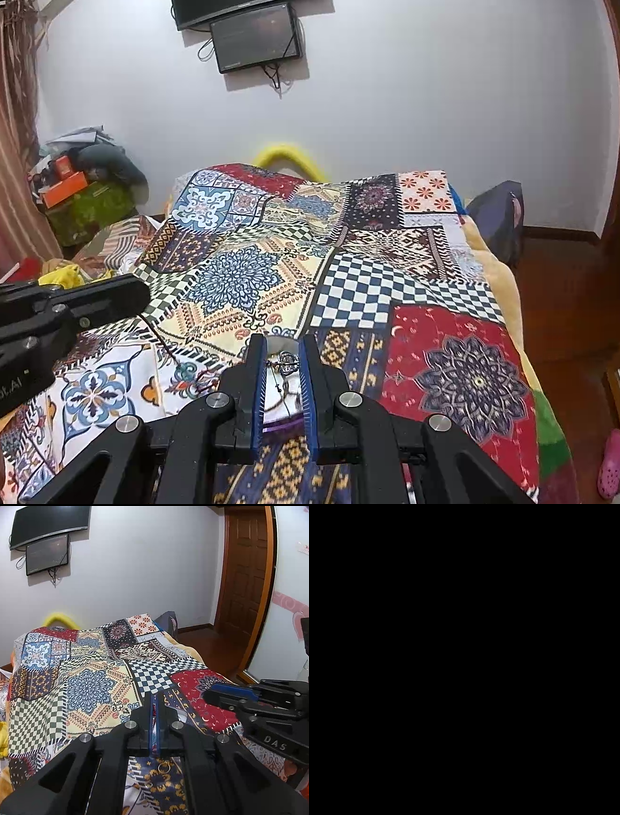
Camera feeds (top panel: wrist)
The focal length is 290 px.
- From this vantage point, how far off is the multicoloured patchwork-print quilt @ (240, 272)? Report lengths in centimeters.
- 38 centimeters or so.
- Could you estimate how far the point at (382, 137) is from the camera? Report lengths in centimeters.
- 128 centimeters or so.
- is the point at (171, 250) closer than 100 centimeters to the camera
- yes
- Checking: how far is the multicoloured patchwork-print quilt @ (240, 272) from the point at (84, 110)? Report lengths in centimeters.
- Approximately 191 centimeters.
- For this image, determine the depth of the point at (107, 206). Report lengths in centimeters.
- That's 139 centimeters.
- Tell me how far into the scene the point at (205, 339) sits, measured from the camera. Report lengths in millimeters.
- Maybe 293 millimeters.
